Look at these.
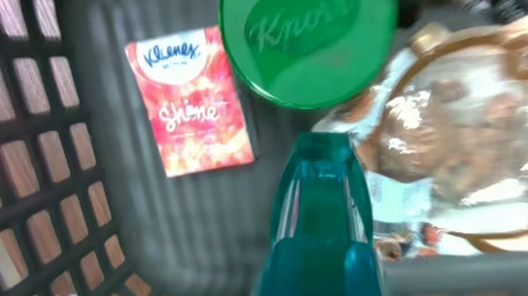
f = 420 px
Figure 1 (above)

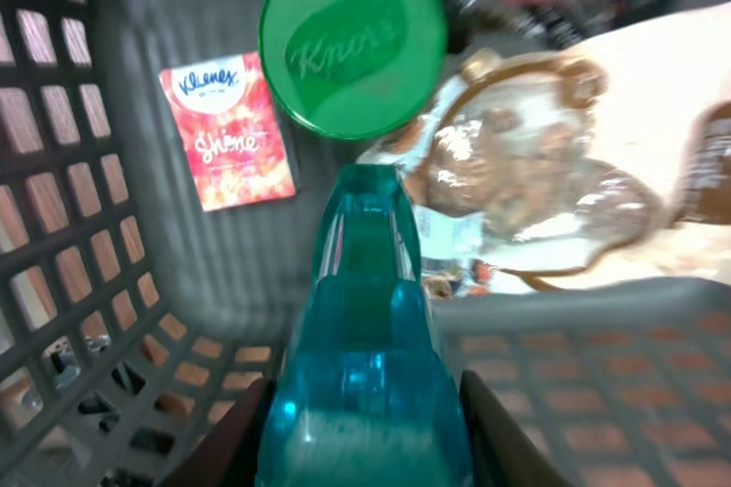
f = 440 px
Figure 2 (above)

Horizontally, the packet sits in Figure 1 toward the left.
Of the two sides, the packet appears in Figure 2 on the left.
